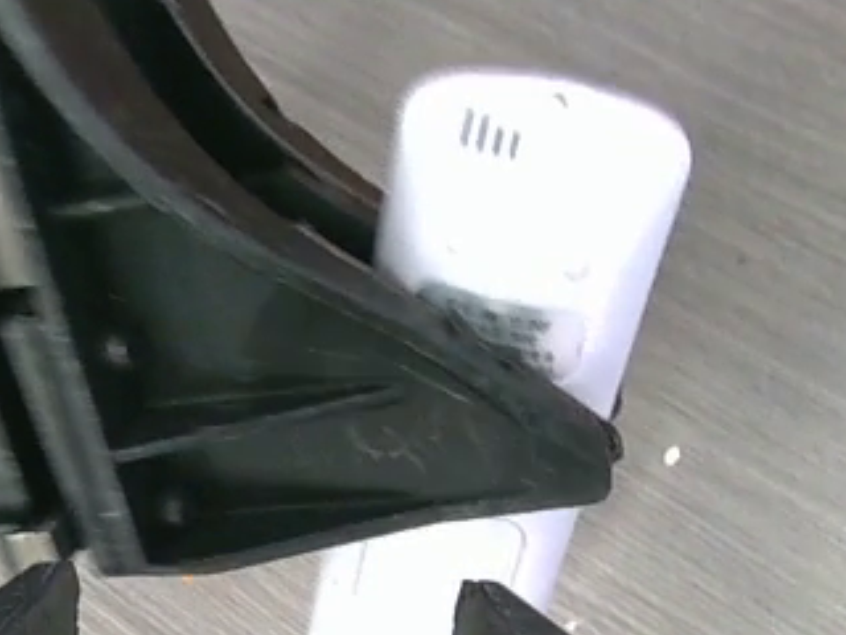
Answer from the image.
Which direction, left or right, aligns the end effector with the slim white plastic remote control near column 532, row 202? Answer in a sentence.

The lateral correction needed for the slim white plastic remote control near column 532, row 202 is to the right.

Distance from the jaw tips to the slim white plastic remote control near column 532, row 202 along the approach axis? Answer in a sentence.

The approach-axis offset between the TCP and the slim white plastic remote control near column 532, row 202 is 4.5cm.

